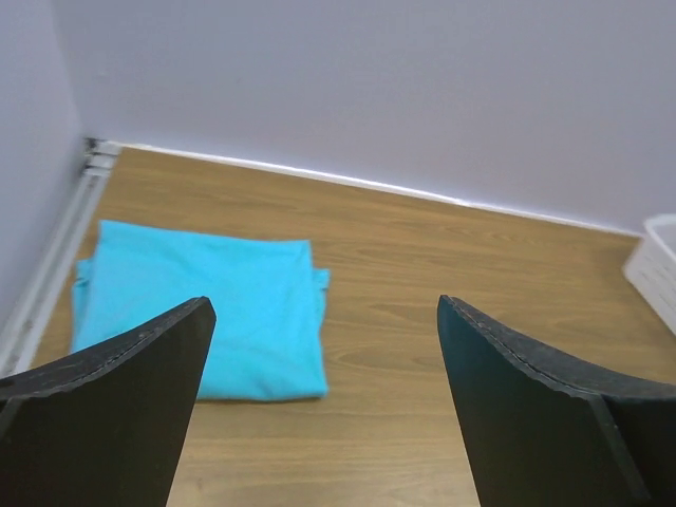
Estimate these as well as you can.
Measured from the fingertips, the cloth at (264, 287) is 35.7cm away.
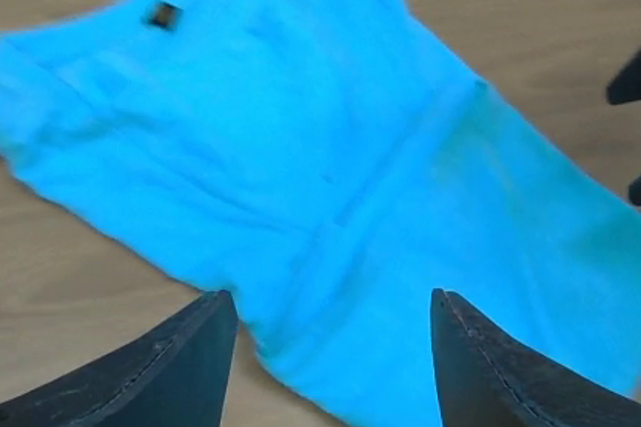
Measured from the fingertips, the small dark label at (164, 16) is 28.4cm away.
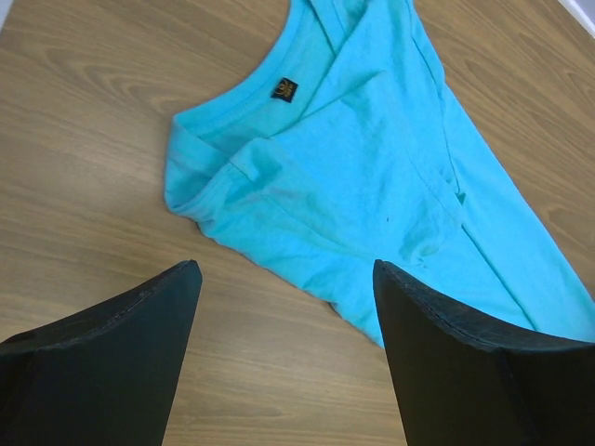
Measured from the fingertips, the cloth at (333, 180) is 16.8cm away.
